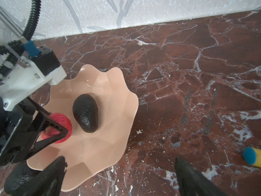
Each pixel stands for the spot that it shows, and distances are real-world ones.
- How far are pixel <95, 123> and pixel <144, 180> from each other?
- 14.3 centimetres.
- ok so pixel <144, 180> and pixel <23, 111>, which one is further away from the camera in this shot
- Pixel <144, 180>.
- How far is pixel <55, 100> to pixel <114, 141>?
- 19.1 centimetres.
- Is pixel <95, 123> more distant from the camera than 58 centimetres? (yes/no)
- No.
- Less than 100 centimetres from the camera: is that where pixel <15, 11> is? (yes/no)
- Yes.
